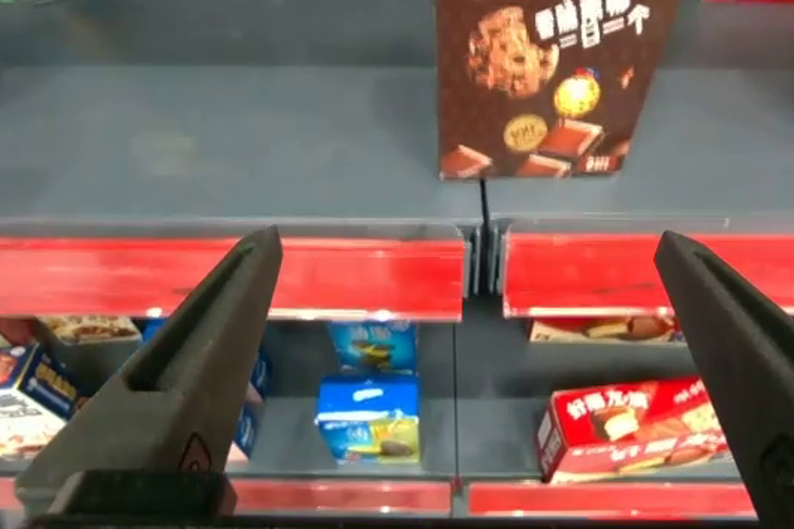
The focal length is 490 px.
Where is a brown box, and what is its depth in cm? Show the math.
Position in the image: (552, 82)
Opposite edges: (437, 85), (649, 85)
Span in the image = 649 − 437 = 212 px
True span ≈ 9.1 cm
Depth = focal length × true span / span in the image = 490 × 9.1 / 212 = 21.0 cm
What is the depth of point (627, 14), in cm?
18.3
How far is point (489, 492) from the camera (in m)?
0.548
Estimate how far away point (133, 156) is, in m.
0.260
